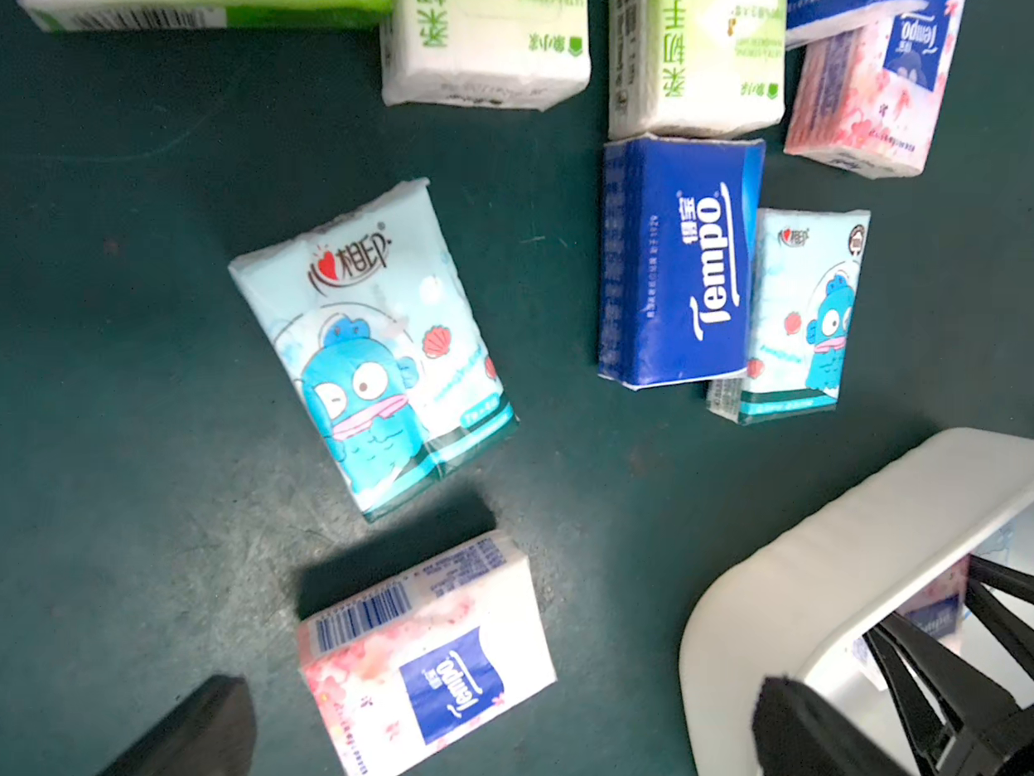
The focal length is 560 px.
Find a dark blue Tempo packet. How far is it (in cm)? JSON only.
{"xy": [677, 187], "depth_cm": 16.9}
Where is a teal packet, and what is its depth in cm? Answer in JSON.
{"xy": [357, 294], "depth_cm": 13.6}
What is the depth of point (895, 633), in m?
0.25
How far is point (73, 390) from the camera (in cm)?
14.1
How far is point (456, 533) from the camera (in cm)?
19.7
